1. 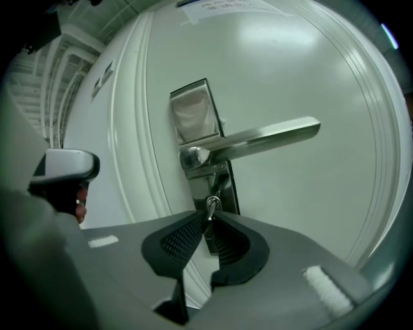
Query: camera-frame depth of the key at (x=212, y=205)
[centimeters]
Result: approx. 13.9 centimetres
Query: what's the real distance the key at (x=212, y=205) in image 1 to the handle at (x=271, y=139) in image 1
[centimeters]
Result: approx. 11.7 centimetres
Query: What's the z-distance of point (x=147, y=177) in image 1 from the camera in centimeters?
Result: approx. 16.6 centimetres
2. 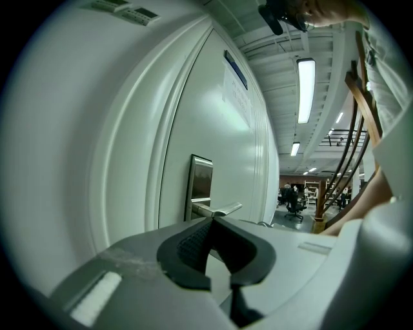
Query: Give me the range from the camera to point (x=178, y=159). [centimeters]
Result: approx. 19.0 centimetres
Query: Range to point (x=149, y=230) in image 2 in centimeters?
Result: approx. 13.6 centimetres
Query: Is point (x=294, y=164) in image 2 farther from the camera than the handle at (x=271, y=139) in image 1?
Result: yes
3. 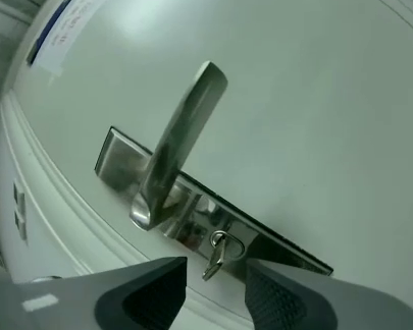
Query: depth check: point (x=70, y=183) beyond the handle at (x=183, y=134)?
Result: yes
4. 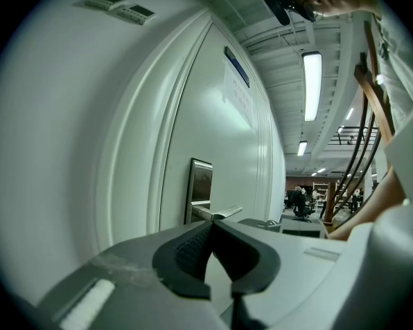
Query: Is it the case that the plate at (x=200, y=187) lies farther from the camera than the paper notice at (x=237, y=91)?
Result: no
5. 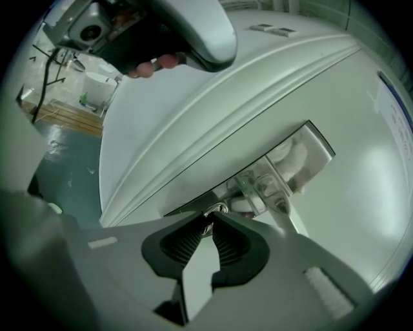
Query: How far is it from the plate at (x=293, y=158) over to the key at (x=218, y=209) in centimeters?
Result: approx. 12.4 centimetres
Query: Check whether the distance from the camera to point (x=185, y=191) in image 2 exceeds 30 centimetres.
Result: no
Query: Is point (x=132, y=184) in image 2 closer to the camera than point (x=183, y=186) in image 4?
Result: yes
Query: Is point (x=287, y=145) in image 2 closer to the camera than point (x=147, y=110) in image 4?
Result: no
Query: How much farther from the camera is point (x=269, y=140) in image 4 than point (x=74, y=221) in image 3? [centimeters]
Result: 64.8 centimetres
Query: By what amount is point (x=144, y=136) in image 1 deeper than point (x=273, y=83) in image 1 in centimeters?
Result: approx. 6.0 centimetres
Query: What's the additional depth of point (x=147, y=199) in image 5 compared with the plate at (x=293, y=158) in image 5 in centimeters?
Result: approx. 12.1 centimetres
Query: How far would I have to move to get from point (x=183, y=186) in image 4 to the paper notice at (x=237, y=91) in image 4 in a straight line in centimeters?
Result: approx. 48.1 centimetres
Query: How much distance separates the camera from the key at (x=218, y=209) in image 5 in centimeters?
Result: approx. 13.6 centimetres
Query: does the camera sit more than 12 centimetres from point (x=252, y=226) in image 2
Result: no
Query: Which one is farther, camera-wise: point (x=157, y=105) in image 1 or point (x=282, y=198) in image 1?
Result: point (x=157, y=105) in image 1
